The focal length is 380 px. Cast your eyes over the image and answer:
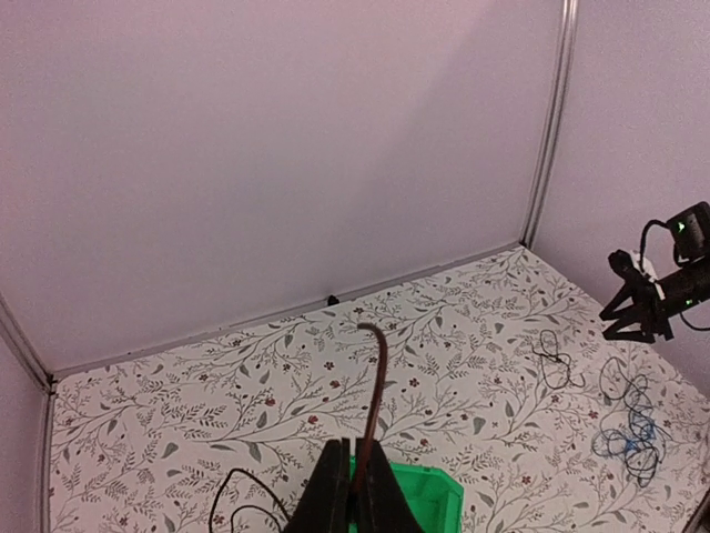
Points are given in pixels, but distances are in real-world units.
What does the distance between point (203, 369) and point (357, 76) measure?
547 millimetres

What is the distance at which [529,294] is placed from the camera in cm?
76.0

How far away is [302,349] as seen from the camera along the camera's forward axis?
64.2 centimetres

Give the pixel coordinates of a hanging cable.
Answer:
(382, 366)

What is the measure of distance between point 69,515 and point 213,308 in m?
0.442

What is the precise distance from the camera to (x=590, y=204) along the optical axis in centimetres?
75.6

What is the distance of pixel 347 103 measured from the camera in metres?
0.572

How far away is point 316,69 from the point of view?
52.1cm

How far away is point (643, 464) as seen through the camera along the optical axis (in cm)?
41.0

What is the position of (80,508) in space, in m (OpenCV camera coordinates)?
(-0.383, 0.349, 0.359)

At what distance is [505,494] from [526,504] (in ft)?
0.112

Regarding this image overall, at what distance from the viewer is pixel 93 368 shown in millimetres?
572

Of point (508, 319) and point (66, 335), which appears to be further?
point (508, 319)

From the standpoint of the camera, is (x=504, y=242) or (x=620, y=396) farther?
(x=504, y=242)

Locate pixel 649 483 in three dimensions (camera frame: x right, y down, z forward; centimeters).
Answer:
(45.4, 33.8, 38.1)

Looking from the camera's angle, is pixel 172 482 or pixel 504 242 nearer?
pixel 172 482

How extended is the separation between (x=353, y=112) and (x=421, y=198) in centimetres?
23.8

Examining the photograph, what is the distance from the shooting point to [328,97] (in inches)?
21.80
